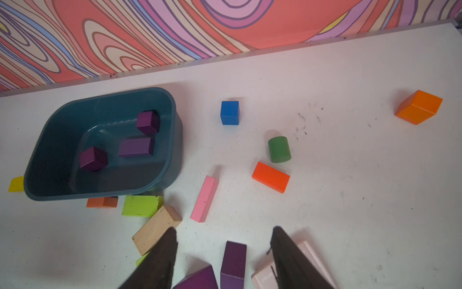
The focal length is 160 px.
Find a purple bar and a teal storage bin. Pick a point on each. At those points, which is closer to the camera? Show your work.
Purple bar: at (133, 147), depth ≈ 29.9 cm
Teal storage bin: at (97, 121), depth ≈ 33.9 cm
Compare the depths: 29.9 < 33.9
Answer: purple bar
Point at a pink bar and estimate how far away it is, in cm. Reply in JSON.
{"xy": [210, 183], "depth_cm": 24.0}
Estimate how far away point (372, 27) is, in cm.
34.5
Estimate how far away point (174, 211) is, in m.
0.254
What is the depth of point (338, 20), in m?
0.333
